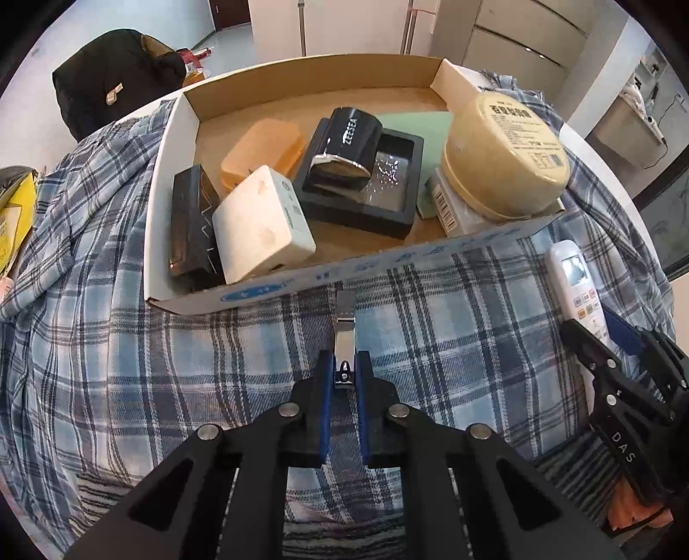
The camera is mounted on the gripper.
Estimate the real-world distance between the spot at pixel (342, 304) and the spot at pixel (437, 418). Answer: 8 cm
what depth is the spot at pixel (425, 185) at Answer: 15 cm
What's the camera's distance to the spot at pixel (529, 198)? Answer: 10 cm
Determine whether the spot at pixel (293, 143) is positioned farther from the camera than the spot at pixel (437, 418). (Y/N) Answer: Y
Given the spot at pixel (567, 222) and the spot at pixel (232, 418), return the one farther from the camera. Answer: The spot at pixel (567, 222)
